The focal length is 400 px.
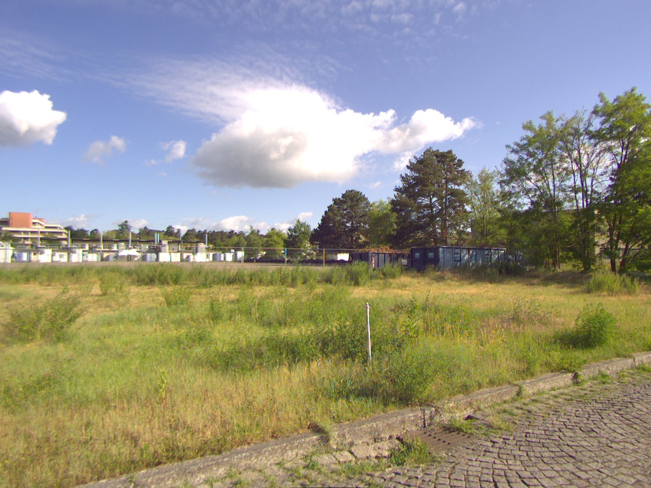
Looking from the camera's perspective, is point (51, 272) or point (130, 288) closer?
point (130, 288)

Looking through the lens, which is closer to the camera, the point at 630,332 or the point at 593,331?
the point at 593,331

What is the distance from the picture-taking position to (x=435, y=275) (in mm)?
20230

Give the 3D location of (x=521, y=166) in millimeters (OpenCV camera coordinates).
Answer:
(12076, -4563, 24502)

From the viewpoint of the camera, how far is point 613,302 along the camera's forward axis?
1110 centimetres

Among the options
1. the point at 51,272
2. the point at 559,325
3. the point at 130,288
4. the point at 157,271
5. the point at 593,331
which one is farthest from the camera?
the point at 51,272

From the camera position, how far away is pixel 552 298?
38.1ft

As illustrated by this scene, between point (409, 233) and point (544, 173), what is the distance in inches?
1316

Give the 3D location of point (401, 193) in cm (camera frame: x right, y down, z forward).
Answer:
(1165, -741, 6125)

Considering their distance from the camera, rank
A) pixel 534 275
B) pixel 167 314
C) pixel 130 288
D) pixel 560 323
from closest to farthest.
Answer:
1. pixel 560 323
2. pixel 167 314
3. pixel 130 288
4. pixel 534 275

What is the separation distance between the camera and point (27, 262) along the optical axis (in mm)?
21178

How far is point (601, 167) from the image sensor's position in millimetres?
23604

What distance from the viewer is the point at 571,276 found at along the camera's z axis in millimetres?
20029

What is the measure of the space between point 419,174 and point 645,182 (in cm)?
4367

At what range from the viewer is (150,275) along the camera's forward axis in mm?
17464

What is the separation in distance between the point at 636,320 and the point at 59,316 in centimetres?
1079

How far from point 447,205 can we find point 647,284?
1831 inches

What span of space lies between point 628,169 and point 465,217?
1490 inches

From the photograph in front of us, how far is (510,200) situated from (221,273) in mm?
18564

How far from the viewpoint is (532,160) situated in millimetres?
25730

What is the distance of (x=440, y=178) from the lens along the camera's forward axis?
69362 millimetres

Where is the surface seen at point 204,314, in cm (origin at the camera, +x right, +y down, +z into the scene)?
(-250, 141, 836)
